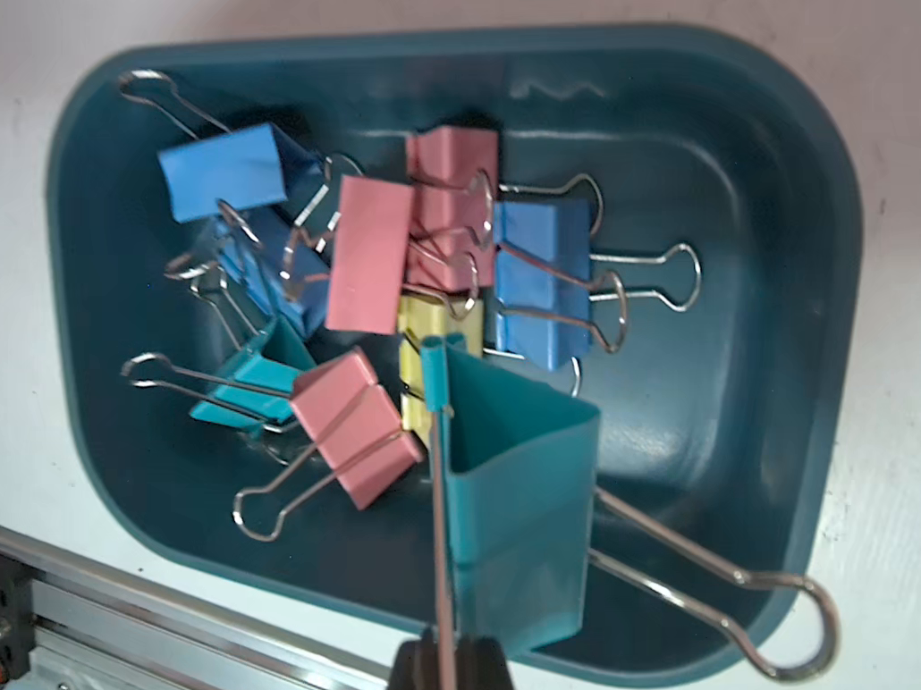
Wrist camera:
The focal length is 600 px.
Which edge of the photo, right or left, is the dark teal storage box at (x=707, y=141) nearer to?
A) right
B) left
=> A) right
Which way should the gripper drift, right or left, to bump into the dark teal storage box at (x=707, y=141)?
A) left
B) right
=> B) right
